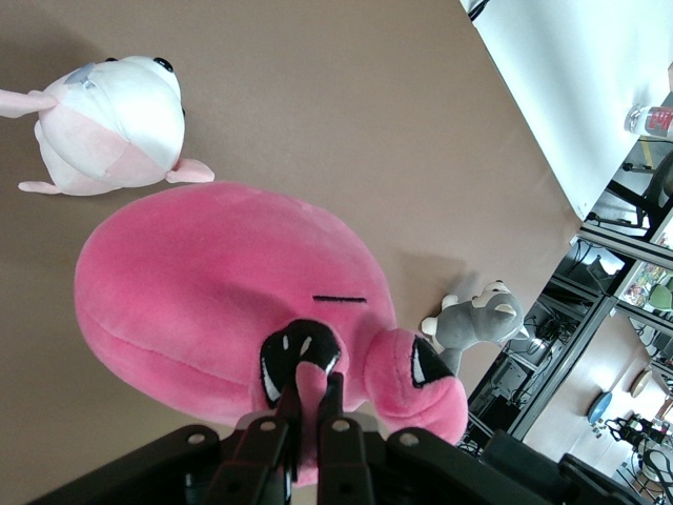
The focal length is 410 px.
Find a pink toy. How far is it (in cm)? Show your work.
Pixel: (223, 291)
Edges: (75, 290), (394, 317)
Apparent span = √((394 - 75)² + (317 - 290)²) = 320 px
Real span ≈ 15.6 cm
Depth = focal length × real span / apparent span = 410 × 15.6 / 320 = 20.0 cm
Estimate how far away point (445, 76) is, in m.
0.675
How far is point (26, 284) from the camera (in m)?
0.440
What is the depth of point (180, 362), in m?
0.181
